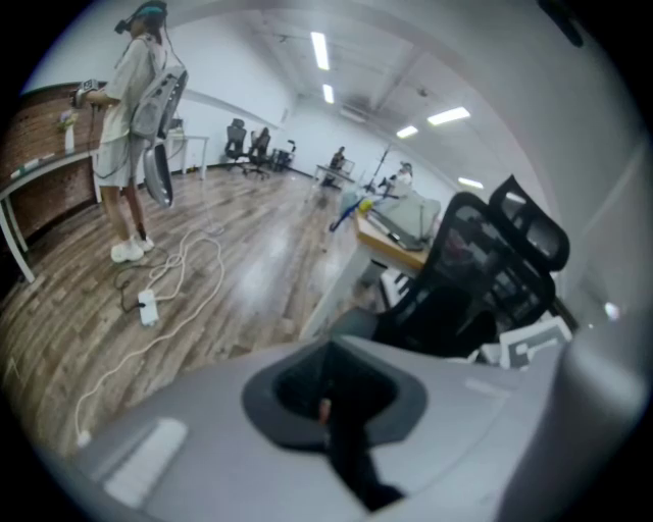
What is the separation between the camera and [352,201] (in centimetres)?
61.3

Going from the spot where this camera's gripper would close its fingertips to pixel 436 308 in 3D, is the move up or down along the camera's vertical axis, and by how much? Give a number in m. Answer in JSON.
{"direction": "down", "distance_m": 0.088}

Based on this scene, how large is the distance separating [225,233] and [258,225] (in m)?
0.40

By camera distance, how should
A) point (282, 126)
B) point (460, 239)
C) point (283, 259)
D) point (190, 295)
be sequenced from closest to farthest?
point (460, 239) → point (190, 295) → point (283, 259) → point (282, 126)

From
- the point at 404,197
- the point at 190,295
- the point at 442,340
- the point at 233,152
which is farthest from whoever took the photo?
the point at 233,152

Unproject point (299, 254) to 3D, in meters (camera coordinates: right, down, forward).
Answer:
(-0.277, -0.073, 1.513)

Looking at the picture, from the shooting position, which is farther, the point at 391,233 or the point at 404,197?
the point at 404,197

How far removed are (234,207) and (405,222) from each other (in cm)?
197.7

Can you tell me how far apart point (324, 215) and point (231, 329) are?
2.41 meters

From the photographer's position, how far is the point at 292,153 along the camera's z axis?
4.74m

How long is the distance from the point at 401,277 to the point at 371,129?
17.609ft

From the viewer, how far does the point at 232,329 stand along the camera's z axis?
0.72 meters

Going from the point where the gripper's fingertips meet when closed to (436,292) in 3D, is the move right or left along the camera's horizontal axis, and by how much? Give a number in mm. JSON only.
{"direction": "right", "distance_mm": 311}

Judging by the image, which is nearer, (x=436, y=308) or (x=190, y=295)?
(x=436, y=308)

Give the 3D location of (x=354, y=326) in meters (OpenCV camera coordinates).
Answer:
(0.056, 0.134, 0.297)

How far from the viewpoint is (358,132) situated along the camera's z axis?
4.26 meters

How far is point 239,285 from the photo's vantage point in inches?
37.64

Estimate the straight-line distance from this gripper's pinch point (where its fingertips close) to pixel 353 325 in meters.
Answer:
0.21

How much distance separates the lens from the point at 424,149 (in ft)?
12.01

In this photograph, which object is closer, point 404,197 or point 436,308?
point 436,308

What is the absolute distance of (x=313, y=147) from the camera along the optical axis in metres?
4.71

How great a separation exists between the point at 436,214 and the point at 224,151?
4.10m

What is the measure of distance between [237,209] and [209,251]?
0.90 m

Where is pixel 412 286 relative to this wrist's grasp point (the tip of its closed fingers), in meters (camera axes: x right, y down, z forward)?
(0.243, 0.021, 0.304)

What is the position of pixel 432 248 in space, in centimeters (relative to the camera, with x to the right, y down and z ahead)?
(30.0, -3.8, 38.8)

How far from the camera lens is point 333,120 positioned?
4.17 meters

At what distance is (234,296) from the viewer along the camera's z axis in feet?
2.89
